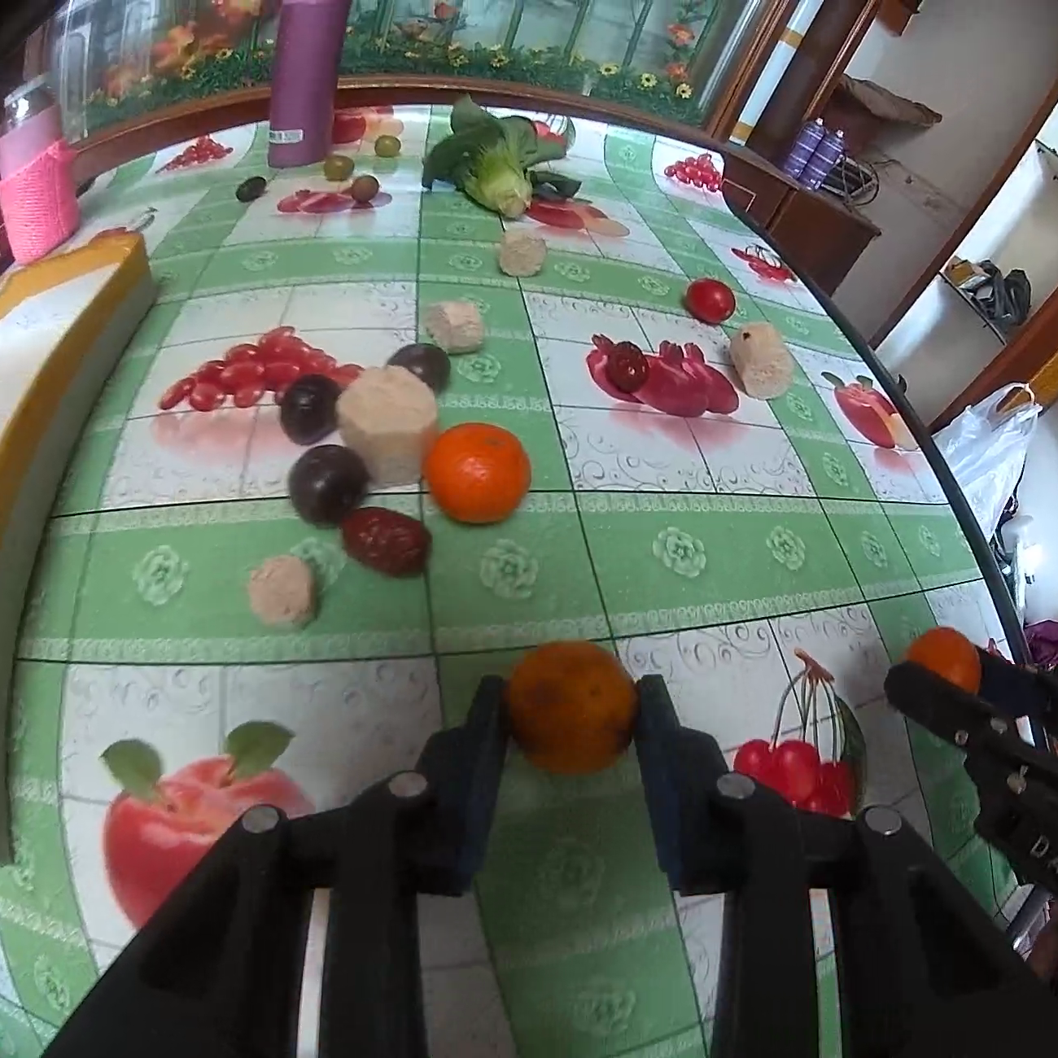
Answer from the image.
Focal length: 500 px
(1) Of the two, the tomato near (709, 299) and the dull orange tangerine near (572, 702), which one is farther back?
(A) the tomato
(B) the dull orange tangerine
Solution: A
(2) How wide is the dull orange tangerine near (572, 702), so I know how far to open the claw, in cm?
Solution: 2.8 cm
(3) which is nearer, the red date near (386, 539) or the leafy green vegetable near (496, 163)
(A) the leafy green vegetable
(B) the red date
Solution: B
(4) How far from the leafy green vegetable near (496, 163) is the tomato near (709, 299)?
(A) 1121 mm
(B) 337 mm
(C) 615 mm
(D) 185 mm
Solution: D
